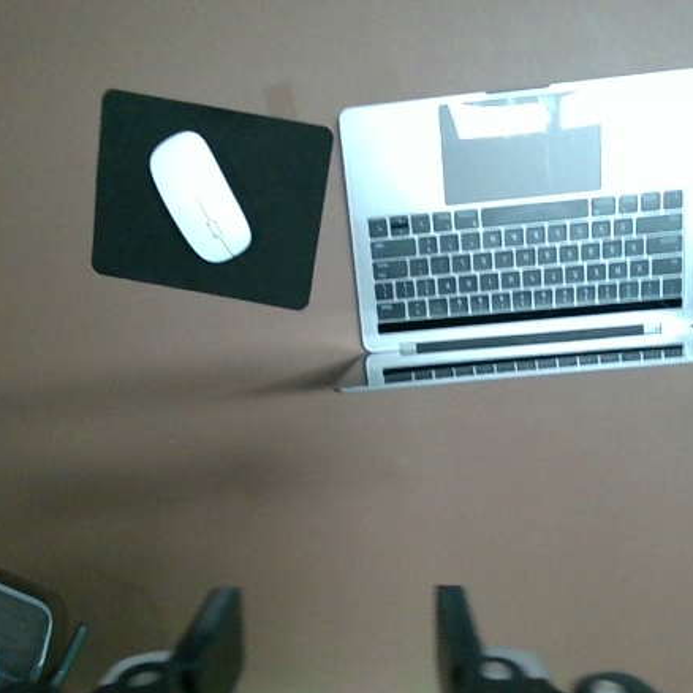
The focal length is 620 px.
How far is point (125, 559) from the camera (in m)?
0.637
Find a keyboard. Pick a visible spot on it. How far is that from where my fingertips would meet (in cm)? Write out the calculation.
Where the fingertips would meet: at (338, 618), depth ≈ 16.4 cm
Keyboard: at (578, 257), depth ≈ 53.6 cm
Forward = object depth - fingertip depth = 53.6 - 16.4 = 37.2 cm
Right of the fingertips ≈ 18.7 cm
Down from the fingertips ≈ -17.6 cm
Distance = √(forward² + right² + down²) = √(37.2² + 18.7² + (-17.6)²) = 45.2 cm
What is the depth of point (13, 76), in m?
0.530
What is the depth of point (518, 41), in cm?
50.3
